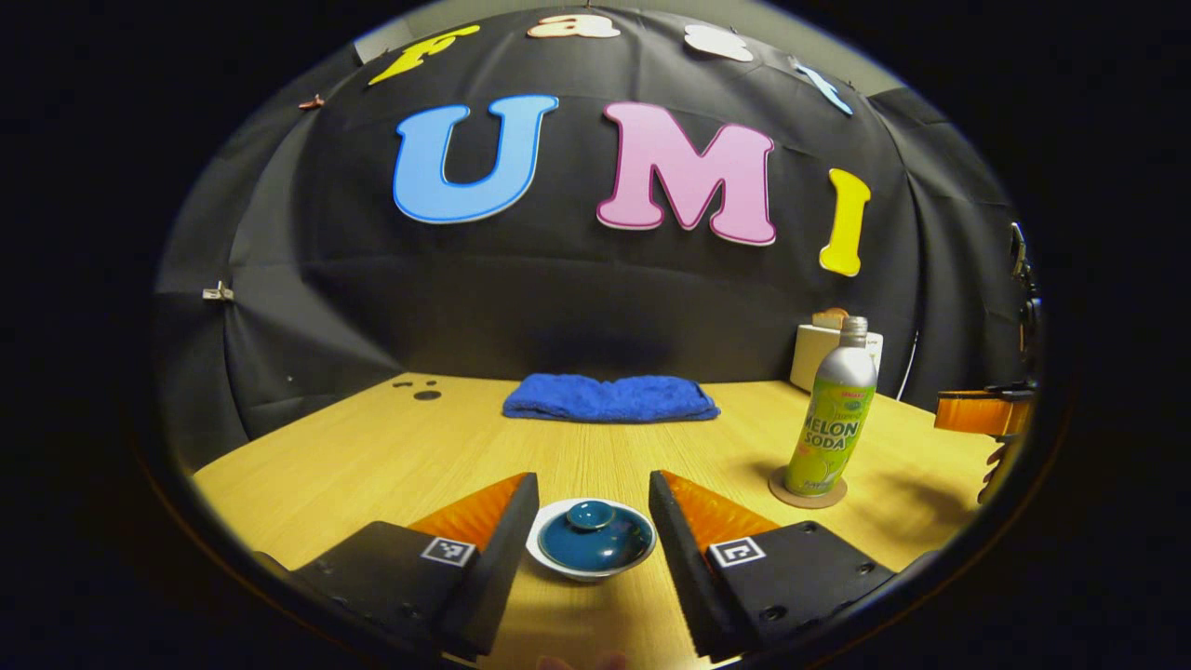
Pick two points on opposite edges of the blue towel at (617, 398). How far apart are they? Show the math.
True size ≈ 31.9 cm
Edges: (508, 397), (712, 400)
Size in the image = √((712 - 508)² + (400 - 397)²) = 204 px
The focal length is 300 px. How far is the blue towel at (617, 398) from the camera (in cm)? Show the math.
Depth = focal length · true size / size in the image = 300 · 31.9 / 204 = 46.9 cm
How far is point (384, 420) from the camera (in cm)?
35.4
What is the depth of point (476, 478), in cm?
25.2
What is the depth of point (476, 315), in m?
0.527
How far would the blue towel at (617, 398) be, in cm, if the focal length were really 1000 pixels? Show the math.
Depth = focal length · true size / size in the image = 1000 · 31.9 / 204 = 156.4 cm
